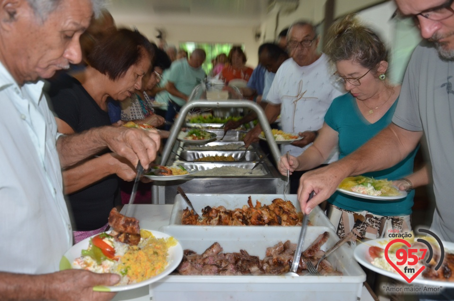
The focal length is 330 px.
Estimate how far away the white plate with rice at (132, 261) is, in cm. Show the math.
Edge pixels: (59, 265), (182, 257)
True size ~ 37.1 cm
Apparent size = sqrt((182 - 59)**2 + (265 - 257)**2) = 123 px
Distance from the camera = focal length * true size / apparent size = 330 * 37.1 / 123 = 99.5 cm
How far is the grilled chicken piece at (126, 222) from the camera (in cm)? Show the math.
Edge pixels: (108, 216), (140, 232)
True size ~ 11.7 cm
Apparent size = sqrt((140 - 108)**2 + (232 - 216)**2) = 36 px
Distance from the camera = focal length * true size / apparent size = 330 * 11.7 / 36 = 107.2 cm
